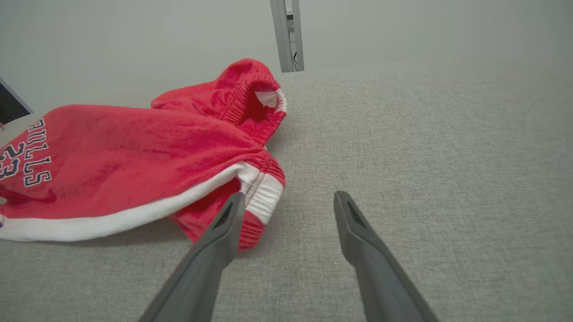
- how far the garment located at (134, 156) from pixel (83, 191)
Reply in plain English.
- Somewhere around 2.2 inches.
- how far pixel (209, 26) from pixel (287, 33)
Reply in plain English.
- Somewhere around 8.1 inches.
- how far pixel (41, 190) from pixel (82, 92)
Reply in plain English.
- Somewhere around 32.0 inches.
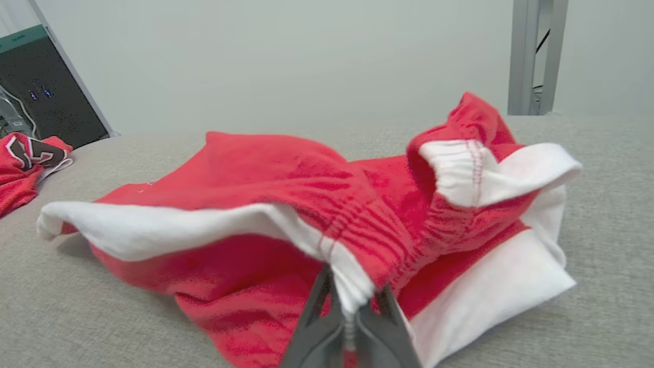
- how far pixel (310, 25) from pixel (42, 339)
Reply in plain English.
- Somewhere around 23.6 inches.
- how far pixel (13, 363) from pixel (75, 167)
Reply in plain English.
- Somewhere around 13.0 inches.
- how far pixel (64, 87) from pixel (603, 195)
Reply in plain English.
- Somewhere around 83.8 inches.
